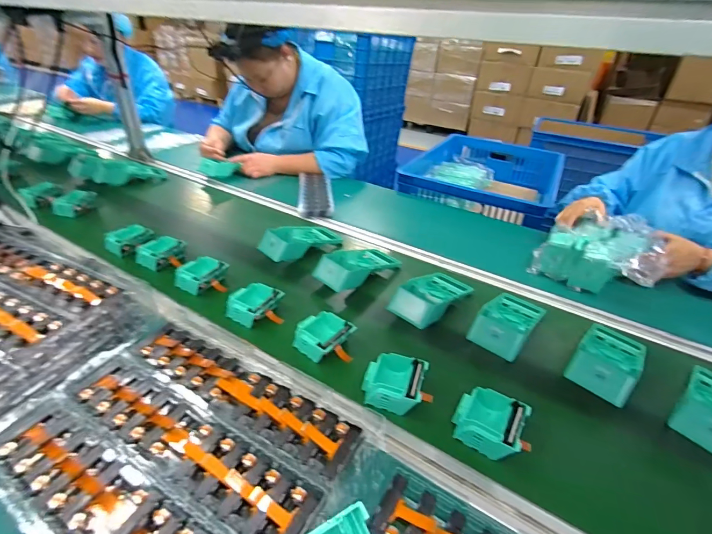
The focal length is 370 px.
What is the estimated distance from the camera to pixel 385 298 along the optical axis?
0.736 meters

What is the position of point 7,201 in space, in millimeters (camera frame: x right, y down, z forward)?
(-793, -150, 844)

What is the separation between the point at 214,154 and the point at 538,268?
3.295ft

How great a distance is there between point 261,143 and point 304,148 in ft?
0.494

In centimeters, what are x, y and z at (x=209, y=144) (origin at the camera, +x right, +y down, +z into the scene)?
(-49.0, -41.0, 124.5)

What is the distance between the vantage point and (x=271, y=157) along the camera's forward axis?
4.076ft

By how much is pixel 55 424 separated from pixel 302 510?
12.19 inches

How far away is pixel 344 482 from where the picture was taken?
39.1 cm

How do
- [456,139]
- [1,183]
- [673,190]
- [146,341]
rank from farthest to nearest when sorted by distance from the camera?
[456,139], [673,190], [1,183], [146,341]

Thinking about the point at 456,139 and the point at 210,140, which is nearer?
the point at 210,140

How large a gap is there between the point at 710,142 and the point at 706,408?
75.0 centimetres

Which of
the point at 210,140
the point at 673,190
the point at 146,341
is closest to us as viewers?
the point at 146,341

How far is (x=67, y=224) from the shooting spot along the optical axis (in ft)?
3.019

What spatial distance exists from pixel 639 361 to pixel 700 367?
0.120m

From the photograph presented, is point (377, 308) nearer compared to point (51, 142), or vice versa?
point (377, 308)

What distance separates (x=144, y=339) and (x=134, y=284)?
9.8 centimetres

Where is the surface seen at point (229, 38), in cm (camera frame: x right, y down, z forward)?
(-37.9, -68.6, 111.4)

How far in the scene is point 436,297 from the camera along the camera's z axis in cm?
69.7

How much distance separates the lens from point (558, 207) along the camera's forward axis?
106.2cm

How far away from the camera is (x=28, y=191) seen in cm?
97.0

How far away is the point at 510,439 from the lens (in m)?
0.450

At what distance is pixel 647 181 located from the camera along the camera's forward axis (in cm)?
101.2

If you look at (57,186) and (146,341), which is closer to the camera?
(146,341)
